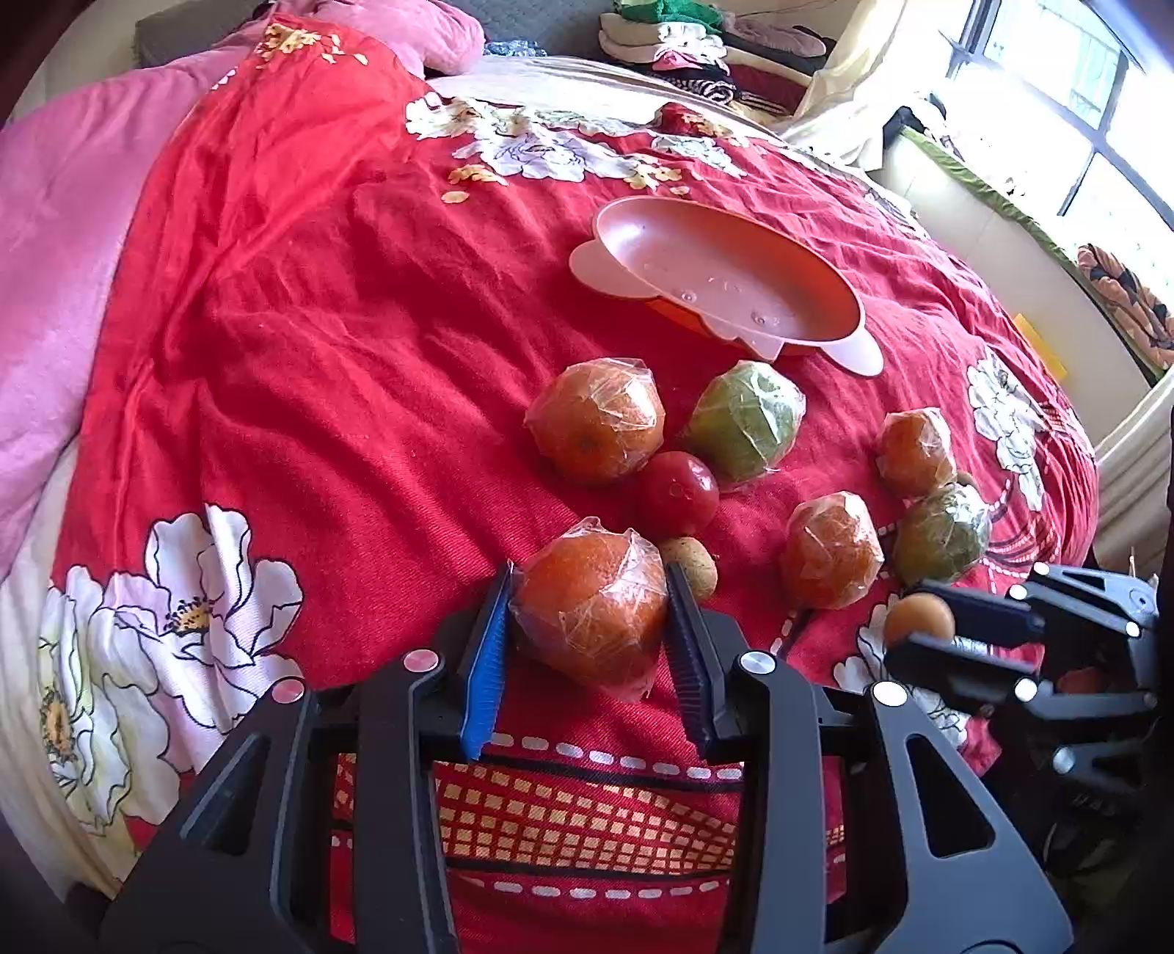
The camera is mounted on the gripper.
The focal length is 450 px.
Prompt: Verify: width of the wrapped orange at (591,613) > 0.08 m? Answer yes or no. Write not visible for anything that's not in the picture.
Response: no

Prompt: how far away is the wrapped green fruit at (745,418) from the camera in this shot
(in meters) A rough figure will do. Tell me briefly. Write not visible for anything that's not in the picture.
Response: Maybe 0.14 m.

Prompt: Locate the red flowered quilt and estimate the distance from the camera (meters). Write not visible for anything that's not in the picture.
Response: (293,352), 0.14 m

